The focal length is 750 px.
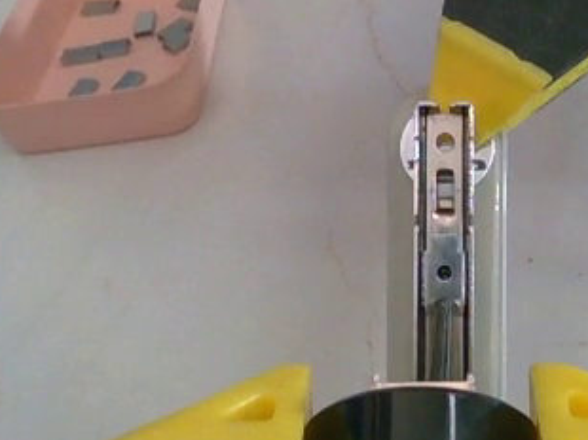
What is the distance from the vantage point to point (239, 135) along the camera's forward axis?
0.444 metres

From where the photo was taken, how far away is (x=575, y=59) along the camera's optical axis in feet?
0.622

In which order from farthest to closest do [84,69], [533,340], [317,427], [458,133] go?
1. [84,69]
2. [533,340]
3. [458,133]
4. [317,427]

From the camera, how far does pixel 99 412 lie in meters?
0.348

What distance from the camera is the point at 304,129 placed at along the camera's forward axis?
433 millimetres

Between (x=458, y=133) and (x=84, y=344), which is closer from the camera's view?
(x=458, y=133)

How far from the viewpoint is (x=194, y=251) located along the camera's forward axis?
1.294ft

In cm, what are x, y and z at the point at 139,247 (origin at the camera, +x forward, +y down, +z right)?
(40.5, 1.3, -7.8)

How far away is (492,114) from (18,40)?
38.9cm

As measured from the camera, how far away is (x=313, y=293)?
359 mm

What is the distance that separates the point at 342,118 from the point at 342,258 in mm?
101

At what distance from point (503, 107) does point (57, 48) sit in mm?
417

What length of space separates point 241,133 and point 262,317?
0.423ft

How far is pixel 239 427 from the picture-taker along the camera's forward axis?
8.1 cm

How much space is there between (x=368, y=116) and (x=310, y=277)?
112 millimetres

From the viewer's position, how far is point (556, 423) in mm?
75

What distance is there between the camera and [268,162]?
0.423 metres

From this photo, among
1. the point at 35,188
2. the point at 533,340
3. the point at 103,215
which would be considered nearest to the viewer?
the point at 533,340

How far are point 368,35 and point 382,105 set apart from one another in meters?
0.071

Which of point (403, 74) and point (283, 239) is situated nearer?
point (283, 239)

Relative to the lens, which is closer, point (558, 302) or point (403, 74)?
point (558, 302)

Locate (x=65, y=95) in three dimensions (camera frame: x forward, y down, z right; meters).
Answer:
(0.505, -0.082, -0.146)

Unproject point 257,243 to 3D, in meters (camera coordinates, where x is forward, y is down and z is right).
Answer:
(0.387, 0.011, -0.018)
